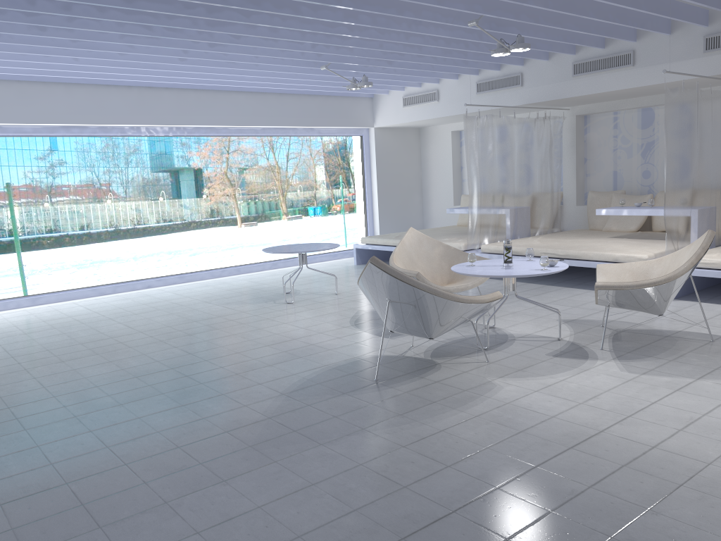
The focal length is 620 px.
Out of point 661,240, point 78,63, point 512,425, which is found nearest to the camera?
point 512,425

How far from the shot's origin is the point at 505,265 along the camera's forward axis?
4508 mm

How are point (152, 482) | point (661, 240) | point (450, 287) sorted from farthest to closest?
1. point (661, 240)
2. point (450, 287)
3. point (152, 482)

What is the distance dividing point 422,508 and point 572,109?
7076mm

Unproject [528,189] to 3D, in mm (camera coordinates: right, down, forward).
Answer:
(2096, -1006, 7794)

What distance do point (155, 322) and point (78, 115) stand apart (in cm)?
288

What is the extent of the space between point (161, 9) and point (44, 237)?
17.3 feet

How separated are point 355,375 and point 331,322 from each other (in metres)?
1.52

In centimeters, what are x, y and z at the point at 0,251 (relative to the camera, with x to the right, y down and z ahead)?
(-476, -26, 825)

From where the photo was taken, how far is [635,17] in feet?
18.8

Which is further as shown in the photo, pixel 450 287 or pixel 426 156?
pixel 426 156

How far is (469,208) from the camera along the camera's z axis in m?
7.26

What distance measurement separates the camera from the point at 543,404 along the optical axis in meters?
3.26

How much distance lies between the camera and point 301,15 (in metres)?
4.72

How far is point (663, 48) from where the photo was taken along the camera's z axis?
6.23 meters

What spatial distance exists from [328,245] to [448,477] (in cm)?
433

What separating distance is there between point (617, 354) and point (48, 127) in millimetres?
6334

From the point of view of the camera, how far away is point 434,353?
4287 mm

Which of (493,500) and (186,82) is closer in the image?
(493,500)

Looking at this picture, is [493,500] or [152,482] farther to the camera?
[152,482]

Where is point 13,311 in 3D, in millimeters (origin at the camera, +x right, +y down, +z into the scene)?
(-3785, 442, 6816)

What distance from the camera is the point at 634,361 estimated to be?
3.89m

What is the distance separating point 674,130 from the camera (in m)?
5.43
